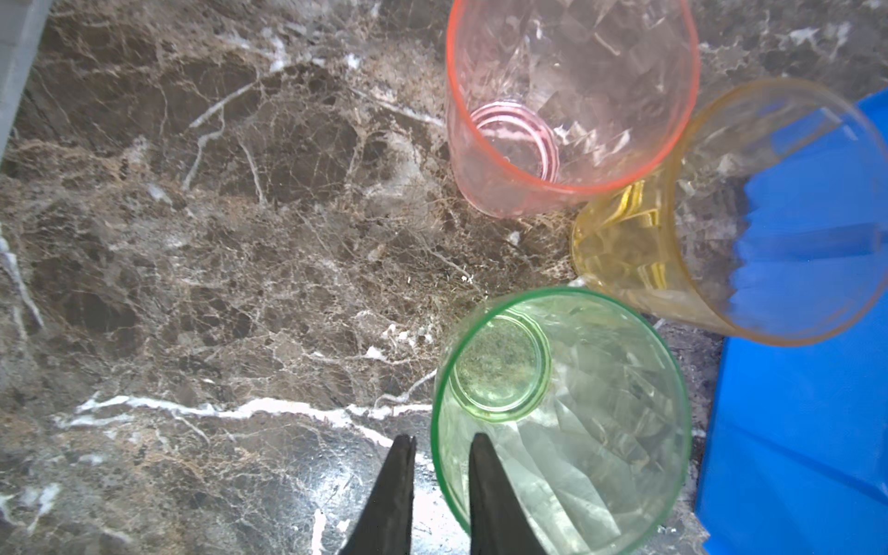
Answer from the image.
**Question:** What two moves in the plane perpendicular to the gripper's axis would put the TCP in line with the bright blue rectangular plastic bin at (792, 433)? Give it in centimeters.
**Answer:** 16.8 cm to the right, 4.0 cm down

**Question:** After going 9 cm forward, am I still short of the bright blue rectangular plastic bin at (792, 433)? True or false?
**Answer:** false

